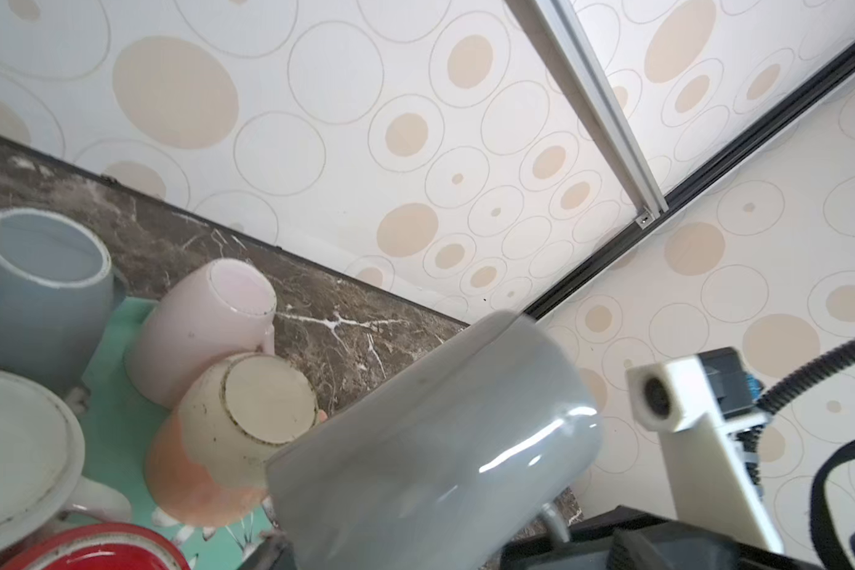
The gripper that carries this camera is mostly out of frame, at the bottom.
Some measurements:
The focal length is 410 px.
Which way is the grey mug near [413, 483] from the fingertips, left or right, and how far? A rough figure will do. Answer: left 1 cm
What distance along the pointing axis separates the jaws from the pink mug near [212, 319]? A rough figure will do. Answer: about 20 cm
Sideways distance, fingertips to the pink mug near [212, 319]? A rough figure will do. Answer: left 17 cm
